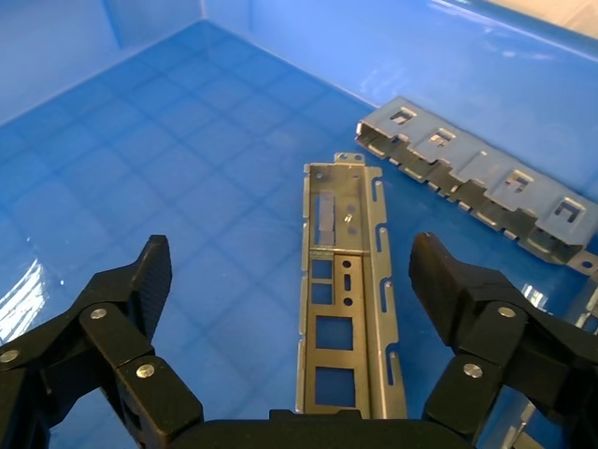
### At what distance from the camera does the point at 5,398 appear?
Its depth is about 7.8 cm.

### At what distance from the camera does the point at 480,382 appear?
Its depth is about 8.8 cm.

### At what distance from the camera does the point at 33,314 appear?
Its depth is about 20.8 cm.

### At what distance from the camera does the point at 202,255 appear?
Its depth is about 22.9 cm.

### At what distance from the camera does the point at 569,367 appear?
Its depth is about 10.2 cm.

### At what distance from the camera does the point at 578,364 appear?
Its depth is about 10.1 cm.

